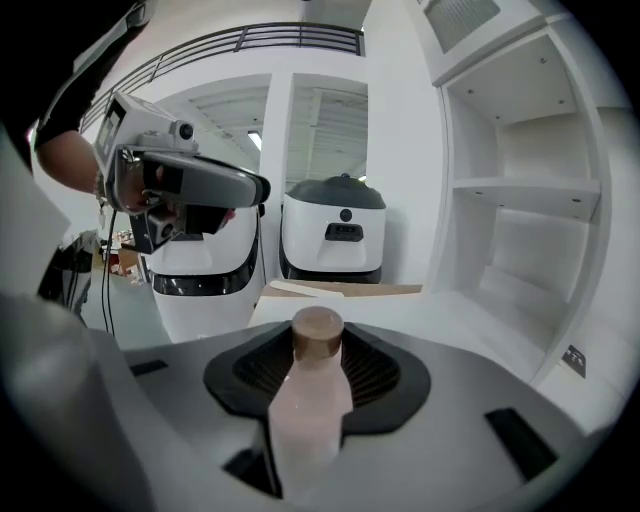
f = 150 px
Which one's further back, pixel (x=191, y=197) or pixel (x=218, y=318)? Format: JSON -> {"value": "pixel (x=218, y=318)"}
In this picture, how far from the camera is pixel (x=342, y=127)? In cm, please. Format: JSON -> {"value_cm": 226.6}
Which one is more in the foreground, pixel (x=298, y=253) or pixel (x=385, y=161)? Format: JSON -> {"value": "pixel (x=298, y=253)"}
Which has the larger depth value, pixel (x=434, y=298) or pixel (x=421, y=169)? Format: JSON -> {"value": "pixel (x=421, y=169)"}
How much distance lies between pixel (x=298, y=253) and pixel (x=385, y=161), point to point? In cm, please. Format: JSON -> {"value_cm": 91.0}
